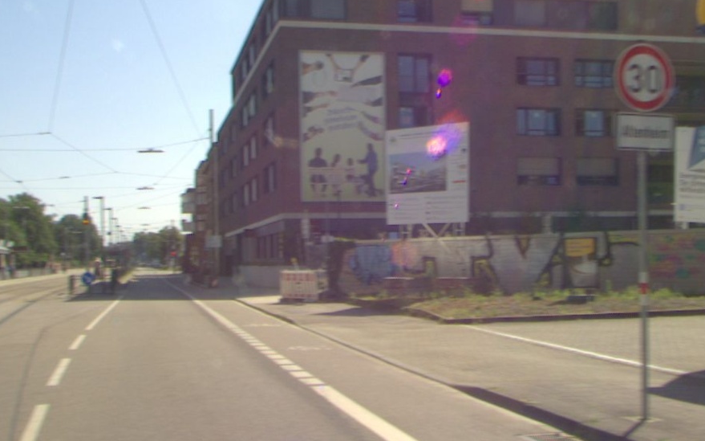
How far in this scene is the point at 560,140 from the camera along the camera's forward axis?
4822cm

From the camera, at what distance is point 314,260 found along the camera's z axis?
36.8 meters

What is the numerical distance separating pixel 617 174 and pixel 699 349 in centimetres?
3824

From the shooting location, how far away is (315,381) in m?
10.5

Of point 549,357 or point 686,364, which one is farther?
point 549,357

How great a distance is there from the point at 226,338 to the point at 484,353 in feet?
19.8

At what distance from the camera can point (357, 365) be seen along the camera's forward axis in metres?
12.2

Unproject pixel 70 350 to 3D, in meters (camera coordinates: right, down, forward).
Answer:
(-5.04, 2.25, 14.05)

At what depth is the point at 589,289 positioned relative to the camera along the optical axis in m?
19.5

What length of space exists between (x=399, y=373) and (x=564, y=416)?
13.6ft

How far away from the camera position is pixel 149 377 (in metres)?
10.7

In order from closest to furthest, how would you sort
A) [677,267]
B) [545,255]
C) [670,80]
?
[670,80] → [677,267] → [545,255]

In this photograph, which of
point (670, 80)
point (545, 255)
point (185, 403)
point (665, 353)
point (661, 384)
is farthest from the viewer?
point (545, 255)

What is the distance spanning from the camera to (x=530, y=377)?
1050 cm

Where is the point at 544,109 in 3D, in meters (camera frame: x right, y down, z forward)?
(11.70, -6.43, 48.18)

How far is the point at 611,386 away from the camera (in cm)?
957

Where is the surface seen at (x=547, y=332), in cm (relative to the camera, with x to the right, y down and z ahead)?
(399, 219, 1598)

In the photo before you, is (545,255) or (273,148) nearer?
(545,255)

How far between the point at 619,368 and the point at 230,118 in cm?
6280

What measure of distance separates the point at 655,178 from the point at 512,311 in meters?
38.6

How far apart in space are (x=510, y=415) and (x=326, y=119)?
38467mm

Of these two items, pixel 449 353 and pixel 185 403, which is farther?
pixel 449 353

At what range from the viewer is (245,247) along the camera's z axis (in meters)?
64.9
